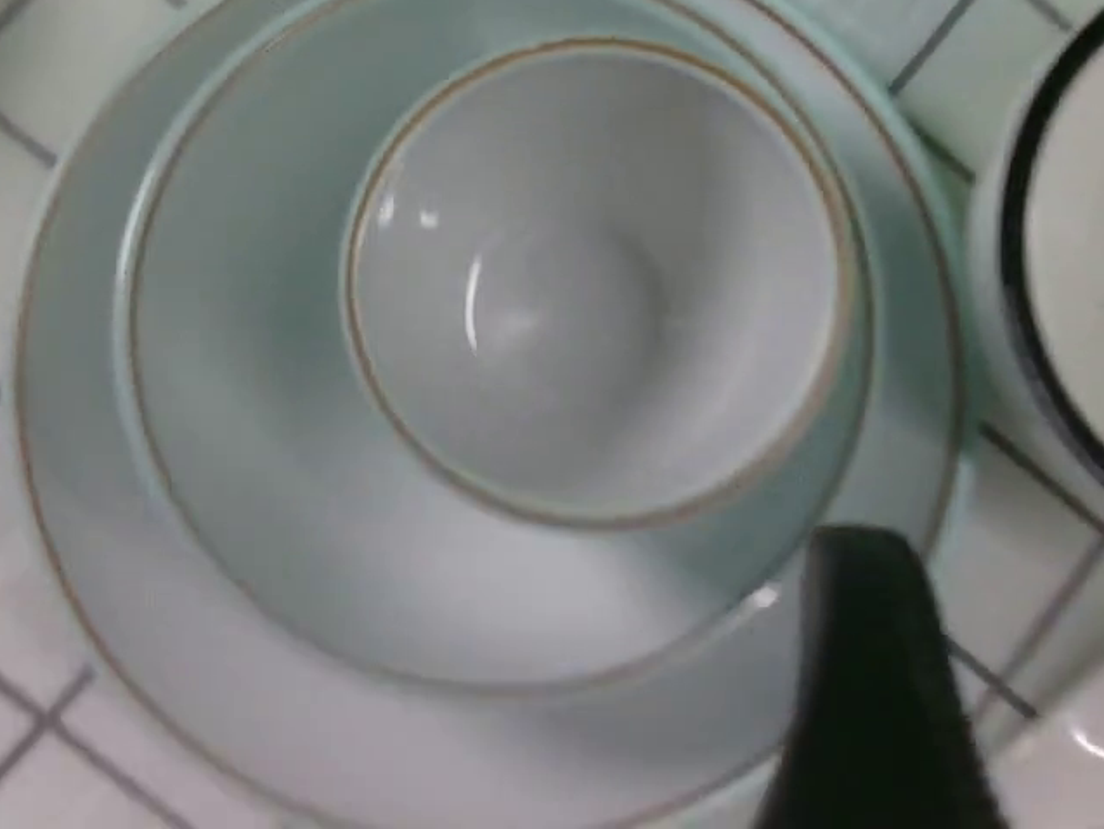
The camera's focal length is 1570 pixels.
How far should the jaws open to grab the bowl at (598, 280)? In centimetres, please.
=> For the bowl at (598, 280), the width is 7.0 centimetres.
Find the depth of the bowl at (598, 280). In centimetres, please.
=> From where the picture was taken, the bowl at (598, 280) is about 30.2 centimetres away.
